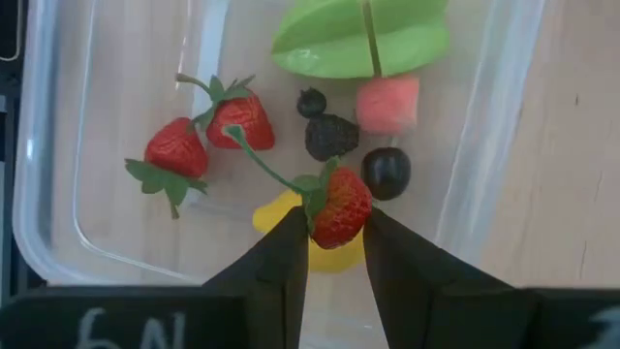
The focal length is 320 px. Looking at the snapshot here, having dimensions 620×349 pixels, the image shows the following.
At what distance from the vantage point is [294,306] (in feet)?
0.251

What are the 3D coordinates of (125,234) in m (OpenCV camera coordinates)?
(-0.114, 0.037, 0.194)

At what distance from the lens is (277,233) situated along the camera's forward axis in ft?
0.279

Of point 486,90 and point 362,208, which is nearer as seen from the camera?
point 362,208

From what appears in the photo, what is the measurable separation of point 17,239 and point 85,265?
0.151ft

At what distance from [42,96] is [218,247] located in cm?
14.7

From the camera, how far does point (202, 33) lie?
0.178 metres

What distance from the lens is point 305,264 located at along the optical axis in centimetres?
9.4

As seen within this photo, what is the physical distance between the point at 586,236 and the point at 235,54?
0.673ft

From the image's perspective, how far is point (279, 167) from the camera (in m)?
0.176

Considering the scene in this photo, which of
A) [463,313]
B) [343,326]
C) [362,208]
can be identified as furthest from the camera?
[343,326]

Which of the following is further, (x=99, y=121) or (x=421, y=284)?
(x=99, y=121)

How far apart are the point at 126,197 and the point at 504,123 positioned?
0.713ft

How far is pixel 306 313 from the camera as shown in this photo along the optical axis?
179mm

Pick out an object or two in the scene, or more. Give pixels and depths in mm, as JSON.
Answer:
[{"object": "pink cube", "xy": [388, 102], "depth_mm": 135}, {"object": "red strawberry", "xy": [341, 209], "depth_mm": 100}]

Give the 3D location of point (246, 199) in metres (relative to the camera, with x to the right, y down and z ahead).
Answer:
(-0.036, 0.014, 0.180)

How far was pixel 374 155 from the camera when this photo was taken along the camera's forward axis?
0.148 metres

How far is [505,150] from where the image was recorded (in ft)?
0.519
